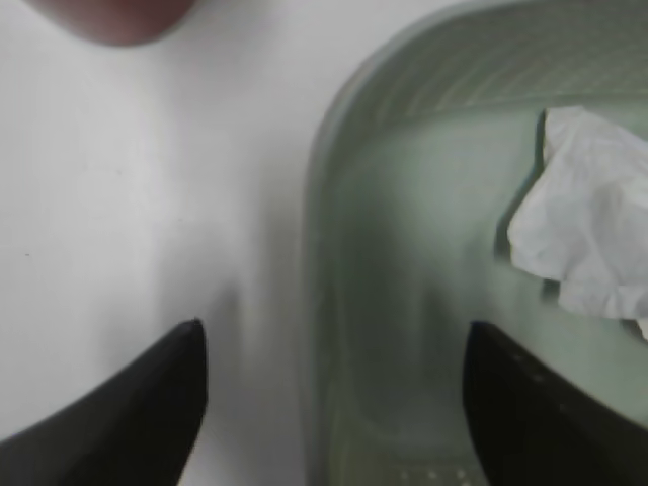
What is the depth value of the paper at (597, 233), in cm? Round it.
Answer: 15 cm.
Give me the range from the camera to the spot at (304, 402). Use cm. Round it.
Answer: 17 cm.
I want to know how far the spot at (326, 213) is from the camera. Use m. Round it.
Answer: 0.16 m.
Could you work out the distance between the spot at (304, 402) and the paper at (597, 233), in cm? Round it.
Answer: 11 cm.
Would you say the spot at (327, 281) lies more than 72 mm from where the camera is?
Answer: Yes.
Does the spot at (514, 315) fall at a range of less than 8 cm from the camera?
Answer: No.
